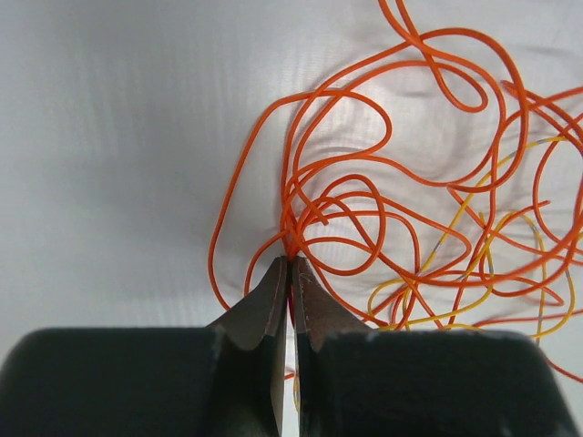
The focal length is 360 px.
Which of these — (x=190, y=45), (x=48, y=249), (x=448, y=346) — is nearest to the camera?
(x=448, y=346)

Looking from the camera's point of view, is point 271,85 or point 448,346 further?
point 271,85

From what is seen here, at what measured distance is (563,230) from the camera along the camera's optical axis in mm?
163

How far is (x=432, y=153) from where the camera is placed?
0.456ft

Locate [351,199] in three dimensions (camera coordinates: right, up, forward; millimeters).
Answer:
(28, 12, 141)

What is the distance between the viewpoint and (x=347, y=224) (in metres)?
0.146

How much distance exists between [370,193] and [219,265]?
0.221ft

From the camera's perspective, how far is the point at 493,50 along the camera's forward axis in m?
0.126

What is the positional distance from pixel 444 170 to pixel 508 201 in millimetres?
37

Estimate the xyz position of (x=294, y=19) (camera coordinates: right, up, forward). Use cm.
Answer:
(0.4, 6.9, 11.4)

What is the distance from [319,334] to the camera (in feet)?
0.236

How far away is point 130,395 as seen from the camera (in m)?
0.030

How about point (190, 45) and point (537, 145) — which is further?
point (537, 145)

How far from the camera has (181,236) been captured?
139mm

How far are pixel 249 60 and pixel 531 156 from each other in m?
0.122

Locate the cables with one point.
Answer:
(364,209)

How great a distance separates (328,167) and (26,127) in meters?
0.103

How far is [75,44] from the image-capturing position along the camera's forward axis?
10.9cm
